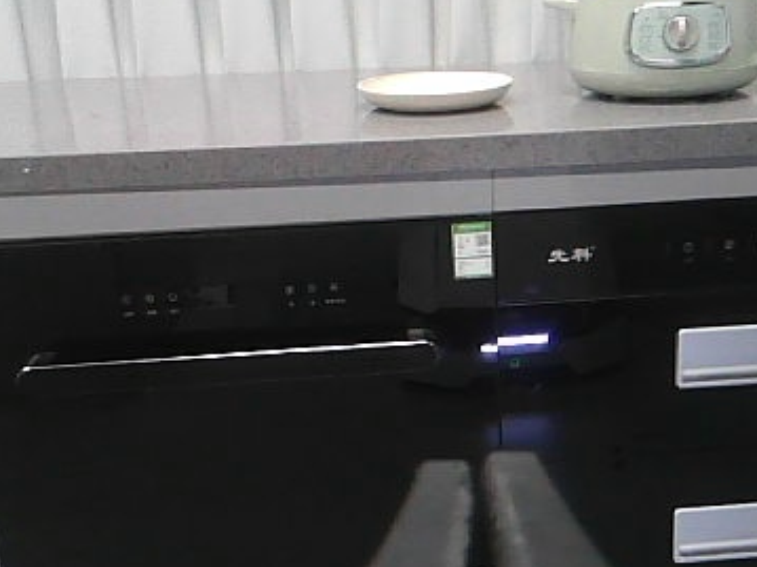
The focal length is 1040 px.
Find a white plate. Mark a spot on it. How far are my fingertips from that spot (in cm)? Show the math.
Where the fingertips would meet: at (474, 528), depth ~ 12.0 cm
White plate: at (467, 93), depth ~ 122.7 cm
Forward = object depth - fingertip depth = 122.7 - 12.0 = 110.7 cm
Right of the fingertips ~ -0.6 cm
Down from the fingertips ~ -23.5 cm
Distance = sqrt(forward**2 + right**2 + down**2) = sqrt(110.7**2 + (-0.6)**2 + (-23.5)**2) = 113.2 cm
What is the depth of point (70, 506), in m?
1.19
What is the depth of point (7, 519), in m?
1.19
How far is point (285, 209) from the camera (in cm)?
110.9
